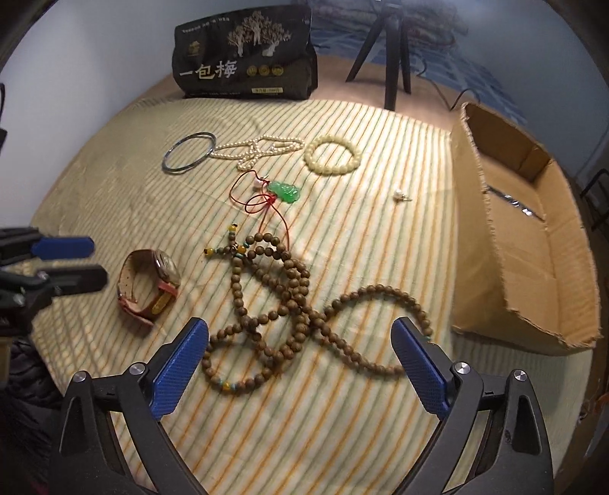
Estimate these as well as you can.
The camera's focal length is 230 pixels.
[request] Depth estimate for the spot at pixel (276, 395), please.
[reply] ~12.9 cm.
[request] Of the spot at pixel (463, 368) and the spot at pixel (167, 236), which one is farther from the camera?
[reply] The spot at pixel (167, 236).
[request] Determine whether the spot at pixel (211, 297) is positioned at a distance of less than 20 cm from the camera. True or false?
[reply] True.
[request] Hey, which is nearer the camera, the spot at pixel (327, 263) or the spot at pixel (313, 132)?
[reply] The spot at pixel (327, 263).
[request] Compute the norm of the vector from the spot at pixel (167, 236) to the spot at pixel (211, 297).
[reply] ~7.6 cm.
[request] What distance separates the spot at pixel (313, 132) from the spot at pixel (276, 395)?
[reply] ~25.5 cm.
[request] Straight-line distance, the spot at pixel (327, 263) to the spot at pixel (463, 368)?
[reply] ~11.8 cm.
